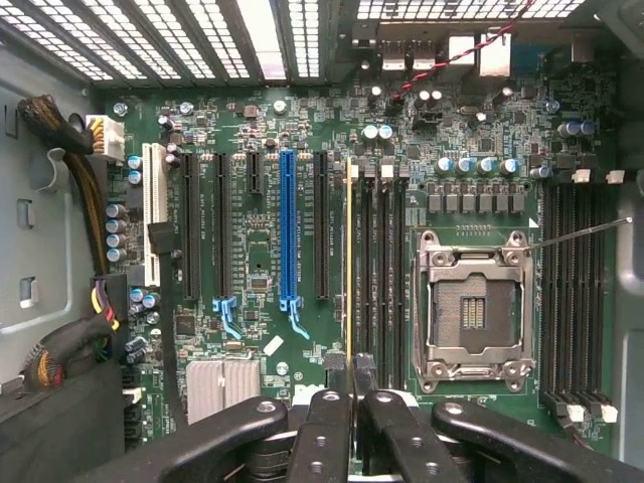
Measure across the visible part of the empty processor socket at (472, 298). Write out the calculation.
Physical size ≈ 8.3 cm
Edge pixels: (472, 247), (472, 379)
Apparent size = 379 - 247 = 132 px
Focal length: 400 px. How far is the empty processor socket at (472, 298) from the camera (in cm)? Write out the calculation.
Distance = focal length * physical size / apparent size = 400 * 8.3 / 132 = 25.2 cm
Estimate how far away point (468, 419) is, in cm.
9.5
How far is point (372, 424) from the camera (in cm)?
9.8
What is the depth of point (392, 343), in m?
0.249
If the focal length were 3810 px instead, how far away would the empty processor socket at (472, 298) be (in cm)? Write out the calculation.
Distance = focal length * physical size / apparent size = 3810 * 8.3 / 132 = 239.6 cm
